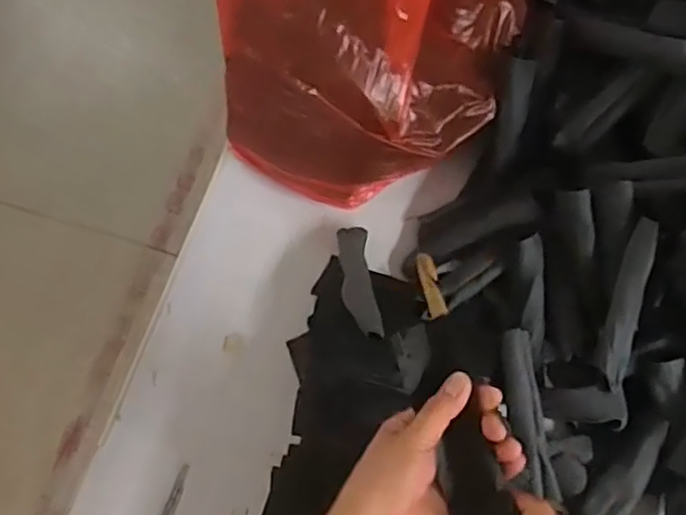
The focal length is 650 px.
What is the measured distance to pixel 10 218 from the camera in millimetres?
1797

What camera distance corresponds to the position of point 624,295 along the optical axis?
559 mm

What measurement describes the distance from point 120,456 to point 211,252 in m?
0.221

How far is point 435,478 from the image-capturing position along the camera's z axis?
0.442 metres

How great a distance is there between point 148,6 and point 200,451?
145.2 centimetres

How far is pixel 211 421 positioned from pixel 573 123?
450 millimetres

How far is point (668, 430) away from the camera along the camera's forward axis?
0.554 m

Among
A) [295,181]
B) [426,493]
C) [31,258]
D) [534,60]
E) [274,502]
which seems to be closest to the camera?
[426,493]

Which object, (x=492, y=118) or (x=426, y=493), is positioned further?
(x=492, y=118)

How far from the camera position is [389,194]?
696mm

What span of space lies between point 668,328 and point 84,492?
561 millimetres

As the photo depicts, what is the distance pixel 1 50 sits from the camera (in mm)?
1731

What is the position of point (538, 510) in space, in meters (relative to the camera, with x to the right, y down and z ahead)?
(0.128, 0.165, 0.415)

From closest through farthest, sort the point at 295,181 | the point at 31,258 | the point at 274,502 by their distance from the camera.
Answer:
1. the point at 274,502
2. the point at 295,181
3. the point at 31,258

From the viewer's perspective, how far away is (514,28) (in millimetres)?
630

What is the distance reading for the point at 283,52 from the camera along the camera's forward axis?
23.67 inches

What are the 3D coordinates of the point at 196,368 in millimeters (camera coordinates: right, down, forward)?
(-148, 114, 660)

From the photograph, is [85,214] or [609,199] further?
[85,214]

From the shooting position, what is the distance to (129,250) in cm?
185.1

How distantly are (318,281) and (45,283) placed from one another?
1.386 meters

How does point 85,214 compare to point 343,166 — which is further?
point 85,214

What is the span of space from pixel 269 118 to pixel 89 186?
4.311 ft

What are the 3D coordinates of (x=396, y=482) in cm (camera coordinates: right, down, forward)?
(3.5, 14.6, 41.6)
